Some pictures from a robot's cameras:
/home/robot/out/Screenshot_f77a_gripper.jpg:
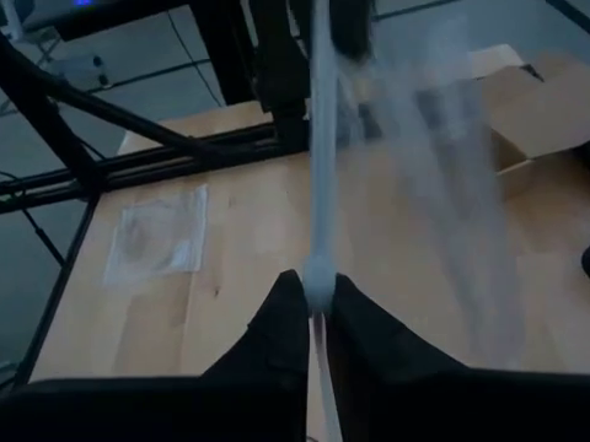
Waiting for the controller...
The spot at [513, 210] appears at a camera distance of 492 mm.
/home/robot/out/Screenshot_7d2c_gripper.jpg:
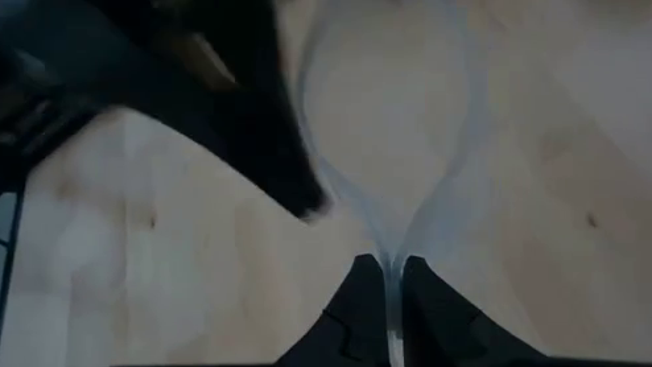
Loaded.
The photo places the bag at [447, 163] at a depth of 278 mm.
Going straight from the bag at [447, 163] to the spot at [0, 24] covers 233 mm.
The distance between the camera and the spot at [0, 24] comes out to 108 mm.
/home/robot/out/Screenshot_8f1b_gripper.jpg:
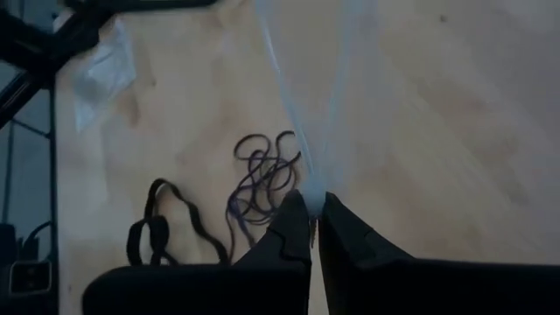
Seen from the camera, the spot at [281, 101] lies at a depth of 298 mm.
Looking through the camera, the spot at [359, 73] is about 266 mm away.
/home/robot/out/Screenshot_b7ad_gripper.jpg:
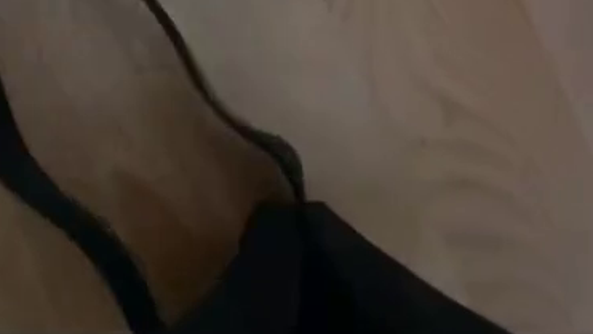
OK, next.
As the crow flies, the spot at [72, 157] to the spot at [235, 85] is 32 mm.
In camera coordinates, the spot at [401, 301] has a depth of 68 mm.
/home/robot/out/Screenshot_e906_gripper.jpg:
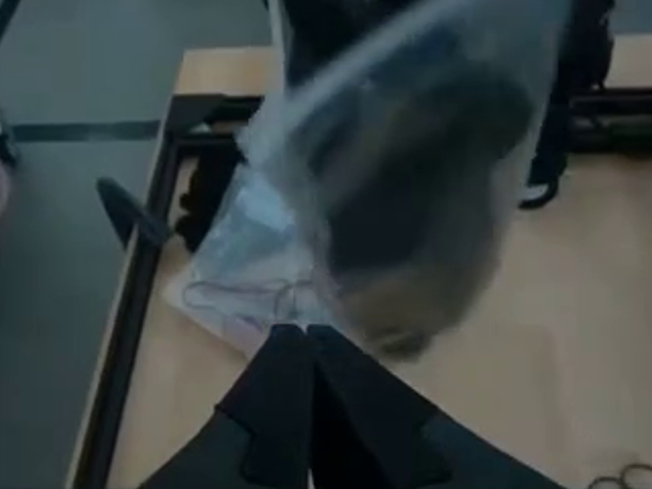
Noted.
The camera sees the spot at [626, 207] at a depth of 630 mm.
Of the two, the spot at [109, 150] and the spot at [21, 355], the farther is the spot at [109, 150].
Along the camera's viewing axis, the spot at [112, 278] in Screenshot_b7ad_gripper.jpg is 92 mm out.
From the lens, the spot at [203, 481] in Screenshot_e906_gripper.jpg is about 58 mm away.
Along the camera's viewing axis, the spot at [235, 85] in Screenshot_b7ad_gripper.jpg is 94 mm out.
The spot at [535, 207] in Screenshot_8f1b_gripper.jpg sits 181 mm from the camera.
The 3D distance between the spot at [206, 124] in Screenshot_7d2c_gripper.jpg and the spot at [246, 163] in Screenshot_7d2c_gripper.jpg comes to 16 mm.
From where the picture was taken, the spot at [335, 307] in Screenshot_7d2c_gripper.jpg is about 75 mm away.
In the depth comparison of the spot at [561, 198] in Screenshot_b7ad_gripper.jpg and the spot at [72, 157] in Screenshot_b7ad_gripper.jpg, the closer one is the spot at [72, 157] in Screenshot_b7ad_gripper.jpg.
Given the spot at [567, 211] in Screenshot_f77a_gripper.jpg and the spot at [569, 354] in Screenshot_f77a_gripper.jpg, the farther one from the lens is the spot at [567, 211] in Screenshot_f77a_gripper.jpg.
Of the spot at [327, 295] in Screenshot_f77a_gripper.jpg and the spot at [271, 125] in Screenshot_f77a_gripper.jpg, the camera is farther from the spot at [271, 125] in Screenshot_f77a_gripper.jpg.
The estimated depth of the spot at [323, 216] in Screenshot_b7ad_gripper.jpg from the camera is 98 mm.
